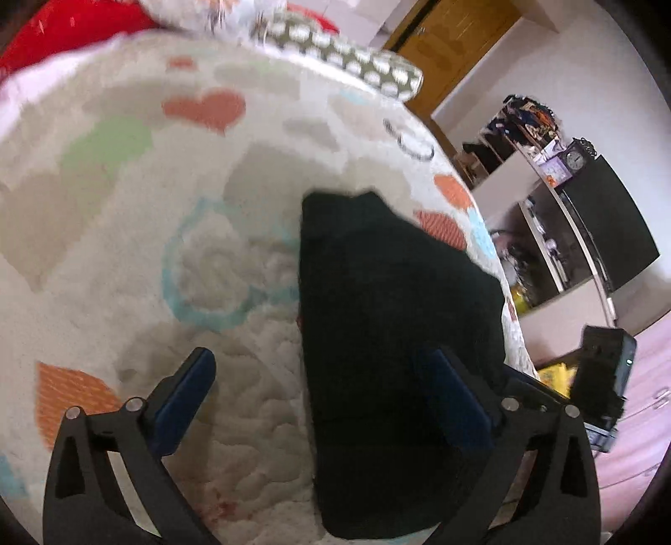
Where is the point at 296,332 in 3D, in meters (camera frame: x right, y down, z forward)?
(-0.015, 0.035, 0.150)

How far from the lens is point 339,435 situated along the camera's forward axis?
4.61 inches

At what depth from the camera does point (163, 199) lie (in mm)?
147

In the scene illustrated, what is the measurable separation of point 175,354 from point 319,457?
94 mm

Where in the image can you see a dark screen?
(608, 227)

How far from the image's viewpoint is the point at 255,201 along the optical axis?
0.591 feet

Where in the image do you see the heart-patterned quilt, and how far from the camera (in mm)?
(126, 252), 121 mm

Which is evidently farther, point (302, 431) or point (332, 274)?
point (332, 274)

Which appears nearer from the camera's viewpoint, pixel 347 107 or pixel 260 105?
pixel 260 105

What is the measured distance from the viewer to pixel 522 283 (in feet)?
3.72

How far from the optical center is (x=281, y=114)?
25.3 cm

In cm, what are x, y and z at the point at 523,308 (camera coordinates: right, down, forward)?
(112.9, 19.5, 111.5)

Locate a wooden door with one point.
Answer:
(457,50)

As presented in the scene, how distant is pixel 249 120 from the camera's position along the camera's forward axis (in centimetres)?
22.5

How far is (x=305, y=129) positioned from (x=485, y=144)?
7.079ft

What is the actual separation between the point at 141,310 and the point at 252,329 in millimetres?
65

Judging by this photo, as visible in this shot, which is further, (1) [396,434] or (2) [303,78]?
(2) [303,78]

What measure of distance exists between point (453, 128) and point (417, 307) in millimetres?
2992

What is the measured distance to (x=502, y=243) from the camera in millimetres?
1308

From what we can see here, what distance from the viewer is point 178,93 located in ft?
0.67

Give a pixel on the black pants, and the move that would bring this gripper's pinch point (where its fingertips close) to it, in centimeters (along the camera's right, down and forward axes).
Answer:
[390,336], offset (3.9, 0.0, 0.8)
